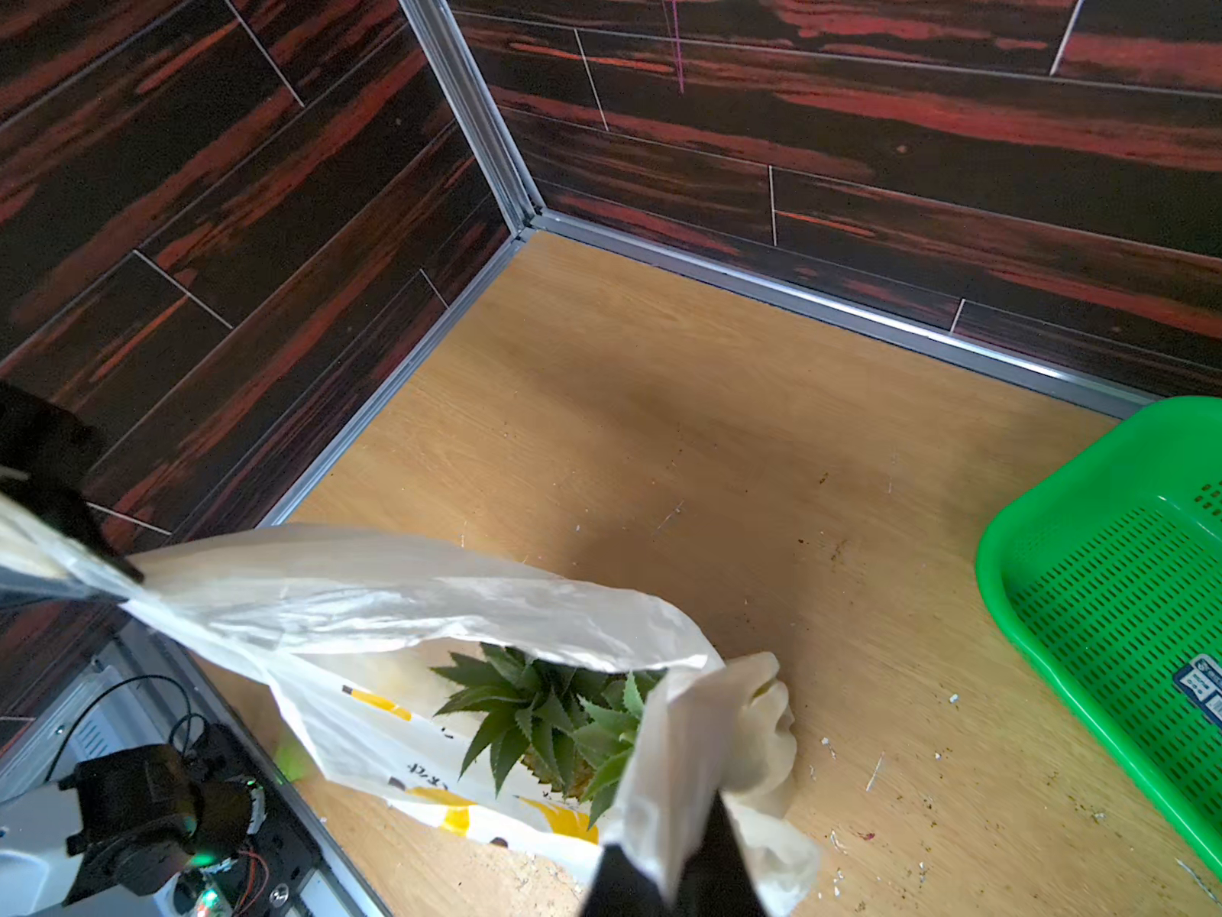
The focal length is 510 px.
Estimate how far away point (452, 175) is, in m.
0.765
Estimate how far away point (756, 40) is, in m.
0.451
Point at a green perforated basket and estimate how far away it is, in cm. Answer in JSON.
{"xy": [1184, 636], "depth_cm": 40.7}
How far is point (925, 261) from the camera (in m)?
0.539
